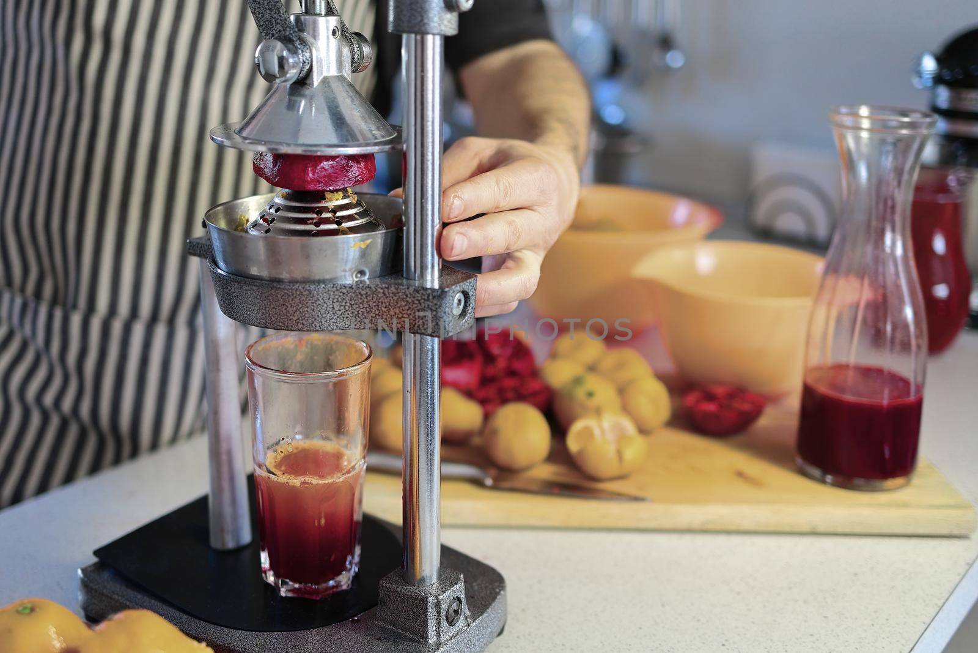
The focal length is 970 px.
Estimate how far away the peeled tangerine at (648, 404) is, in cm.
93.3
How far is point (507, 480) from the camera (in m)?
0.845
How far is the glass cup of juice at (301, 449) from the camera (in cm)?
63.2
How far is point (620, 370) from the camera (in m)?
0.979
